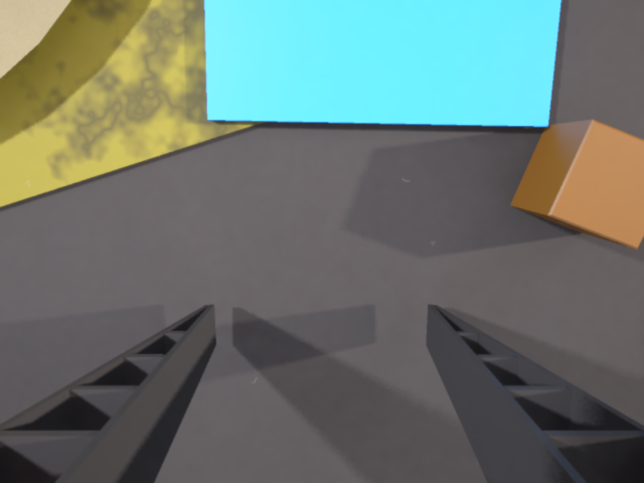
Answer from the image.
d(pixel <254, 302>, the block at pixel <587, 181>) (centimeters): 10.9
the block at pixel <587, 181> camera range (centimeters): 12.8
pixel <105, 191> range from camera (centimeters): 15.6
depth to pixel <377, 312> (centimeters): 16.4
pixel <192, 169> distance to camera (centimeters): 15.5
